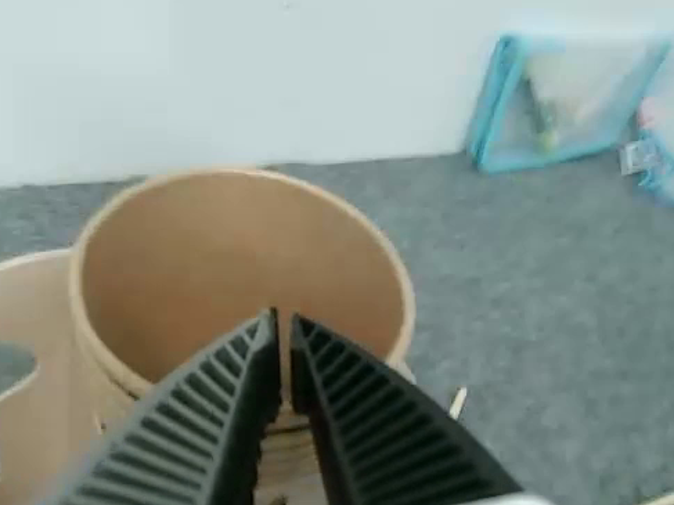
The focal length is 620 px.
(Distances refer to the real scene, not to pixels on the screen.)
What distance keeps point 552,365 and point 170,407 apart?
0.354 metres

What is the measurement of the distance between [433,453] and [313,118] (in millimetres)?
413

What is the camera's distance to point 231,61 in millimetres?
414

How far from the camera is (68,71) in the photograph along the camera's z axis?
367mm

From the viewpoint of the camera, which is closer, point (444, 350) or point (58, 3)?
point (58, 3)

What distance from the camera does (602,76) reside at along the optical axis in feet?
1.988

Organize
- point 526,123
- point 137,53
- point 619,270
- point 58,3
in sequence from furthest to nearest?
point 526,123
point 619,270
point 137,53
point 58,3

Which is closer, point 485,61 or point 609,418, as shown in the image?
point 609,418

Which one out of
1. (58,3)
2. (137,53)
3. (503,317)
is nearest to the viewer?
(58,3)

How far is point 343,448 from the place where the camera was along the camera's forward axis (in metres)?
0.093

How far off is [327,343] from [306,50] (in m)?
0.354

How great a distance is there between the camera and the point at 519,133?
0.589 metres

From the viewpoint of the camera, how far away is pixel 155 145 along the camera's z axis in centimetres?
43.0

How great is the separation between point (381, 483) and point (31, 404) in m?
0.154

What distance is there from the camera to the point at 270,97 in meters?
0.449

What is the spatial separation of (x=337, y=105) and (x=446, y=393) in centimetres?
23.8

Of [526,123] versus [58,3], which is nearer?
[58,3]

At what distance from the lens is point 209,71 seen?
0.411 meters

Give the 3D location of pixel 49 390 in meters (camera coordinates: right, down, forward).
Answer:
(-0.090, 0.043, 0.197)

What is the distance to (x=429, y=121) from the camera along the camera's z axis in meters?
0.544

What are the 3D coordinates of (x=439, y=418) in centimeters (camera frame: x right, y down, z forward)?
(1.6, 2.6, 9.8)

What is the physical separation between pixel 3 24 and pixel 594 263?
1.458 feet

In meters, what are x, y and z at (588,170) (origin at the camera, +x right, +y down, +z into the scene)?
(0.254, -0.082, 0.631)
